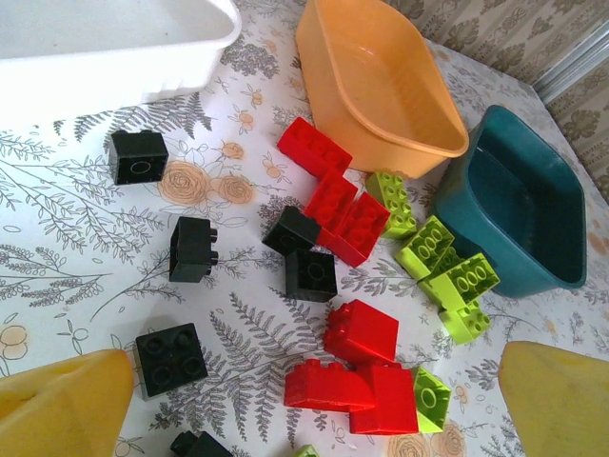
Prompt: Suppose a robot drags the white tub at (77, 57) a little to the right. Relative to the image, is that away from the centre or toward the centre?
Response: Toward the centre.

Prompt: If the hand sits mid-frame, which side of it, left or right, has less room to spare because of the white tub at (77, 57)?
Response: Left.

